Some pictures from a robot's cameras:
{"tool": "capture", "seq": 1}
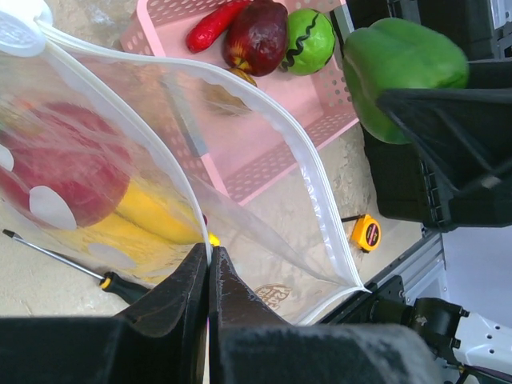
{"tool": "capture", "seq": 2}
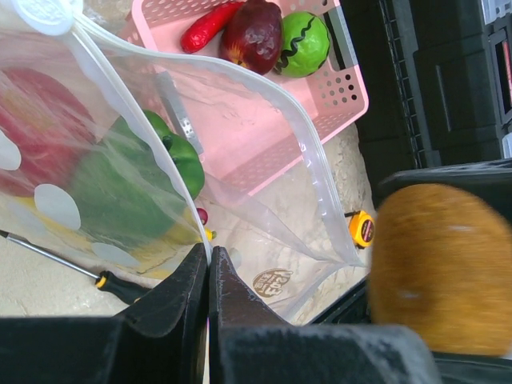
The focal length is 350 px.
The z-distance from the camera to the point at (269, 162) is 17.3 in.
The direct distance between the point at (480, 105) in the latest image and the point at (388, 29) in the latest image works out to 6.4 in.
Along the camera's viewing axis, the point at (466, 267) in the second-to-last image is 31.5 in out.
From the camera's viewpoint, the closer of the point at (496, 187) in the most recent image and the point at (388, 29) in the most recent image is the point at (496, 187) in the most recent image.
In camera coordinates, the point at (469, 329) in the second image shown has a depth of 4.1 in.
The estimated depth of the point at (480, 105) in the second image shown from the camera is 19.1 in.
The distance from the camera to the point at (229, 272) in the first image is 4.3 in.
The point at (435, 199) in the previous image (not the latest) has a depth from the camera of 22.1 in.
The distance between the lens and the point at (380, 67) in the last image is 20.9 in.
